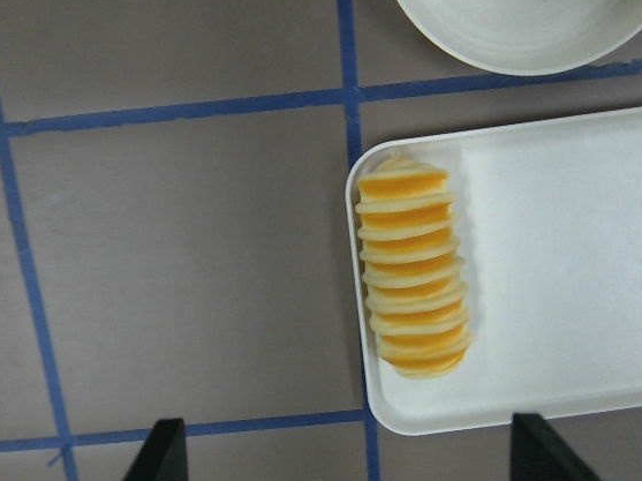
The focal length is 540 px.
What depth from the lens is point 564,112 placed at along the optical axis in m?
0.362

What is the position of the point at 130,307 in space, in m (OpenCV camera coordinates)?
(-0.138, 0.049, 0.387)

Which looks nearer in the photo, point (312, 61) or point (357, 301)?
point (312, 61)

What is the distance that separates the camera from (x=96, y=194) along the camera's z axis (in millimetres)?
365

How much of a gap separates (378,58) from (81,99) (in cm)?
19.8

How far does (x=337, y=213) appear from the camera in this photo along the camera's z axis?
37.5cm

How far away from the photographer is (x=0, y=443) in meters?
0.412

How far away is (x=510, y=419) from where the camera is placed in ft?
1.353

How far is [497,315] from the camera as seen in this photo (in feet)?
1.298

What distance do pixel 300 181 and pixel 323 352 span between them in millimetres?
129

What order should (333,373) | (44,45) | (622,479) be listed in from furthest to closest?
(622,479) → (333,373) → (44,45)

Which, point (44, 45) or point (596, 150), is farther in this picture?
point (596, 150)

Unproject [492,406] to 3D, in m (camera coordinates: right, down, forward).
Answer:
(0.131, 0.127, 0.414)

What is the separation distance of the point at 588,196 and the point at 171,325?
0.309m

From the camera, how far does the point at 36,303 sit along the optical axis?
38.4 centimetres

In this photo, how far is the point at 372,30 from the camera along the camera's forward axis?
0.345m

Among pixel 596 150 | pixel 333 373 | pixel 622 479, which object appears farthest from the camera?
pixel 622 479

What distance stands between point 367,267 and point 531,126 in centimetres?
14.5

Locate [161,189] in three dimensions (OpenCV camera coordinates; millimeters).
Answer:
(-109, -35, 366)

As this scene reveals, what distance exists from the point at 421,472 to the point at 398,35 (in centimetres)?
32.9

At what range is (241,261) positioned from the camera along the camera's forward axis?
0.381 metres

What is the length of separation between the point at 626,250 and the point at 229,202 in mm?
282
